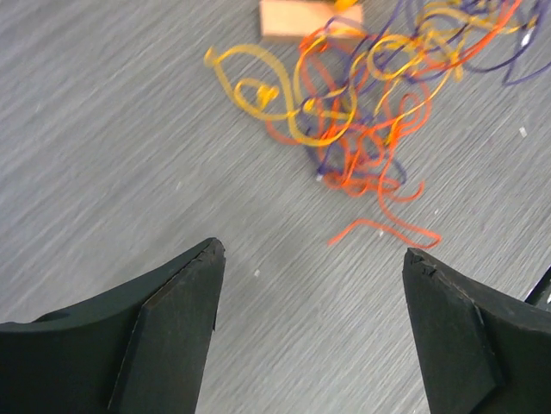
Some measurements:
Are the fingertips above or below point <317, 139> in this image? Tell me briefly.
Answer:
The fingertips appear below point <317, 139> in the image.
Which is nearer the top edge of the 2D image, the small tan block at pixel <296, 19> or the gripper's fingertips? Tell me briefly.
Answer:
The small tan block at pixel <296, 19> is nearer the top of the 2D image than the gripper's fingertips.
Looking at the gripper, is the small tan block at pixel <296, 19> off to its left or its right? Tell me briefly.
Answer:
Should be left.
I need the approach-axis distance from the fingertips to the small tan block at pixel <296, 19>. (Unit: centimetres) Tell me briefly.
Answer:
The small tan block at pixel <296, 19>: 19.1cm.
